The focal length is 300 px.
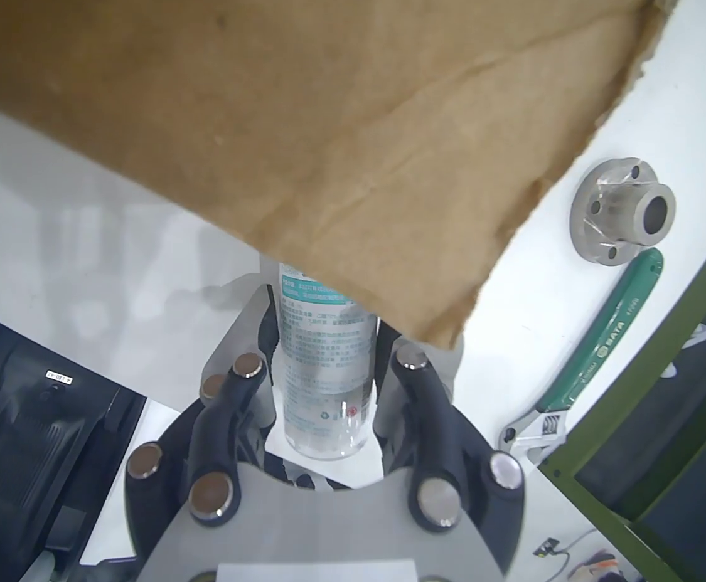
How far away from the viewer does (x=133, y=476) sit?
60 millimetres

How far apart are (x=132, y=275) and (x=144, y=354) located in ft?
0.121

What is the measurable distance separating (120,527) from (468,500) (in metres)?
0.655

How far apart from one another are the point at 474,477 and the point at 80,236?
0.516ft

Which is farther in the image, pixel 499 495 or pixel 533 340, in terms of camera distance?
pixel 533 340

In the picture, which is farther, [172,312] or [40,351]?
[40,351]

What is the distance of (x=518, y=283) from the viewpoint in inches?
6.49

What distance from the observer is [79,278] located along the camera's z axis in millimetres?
114

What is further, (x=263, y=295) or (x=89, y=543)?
(x=89, y=543)

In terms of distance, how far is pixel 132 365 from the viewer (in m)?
0.129

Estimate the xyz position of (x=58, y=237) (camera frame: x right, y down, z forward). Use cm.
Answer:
(-11.9, -2.2, 10.8)

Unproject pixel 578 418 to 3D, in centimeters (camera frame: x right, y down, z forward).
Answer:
(15.4, 8.8, 20.7)

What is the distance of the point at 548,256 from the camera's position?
0.165m

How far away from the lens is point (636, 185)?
14.7 cm

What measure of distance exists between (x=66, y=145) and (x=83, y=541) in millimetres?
653

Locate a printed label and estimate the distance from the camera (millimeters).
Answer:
(324, 374), 105 millimeters

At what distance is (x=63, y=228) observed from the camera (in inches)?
4.25

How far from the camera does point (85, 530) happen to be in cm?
41.8
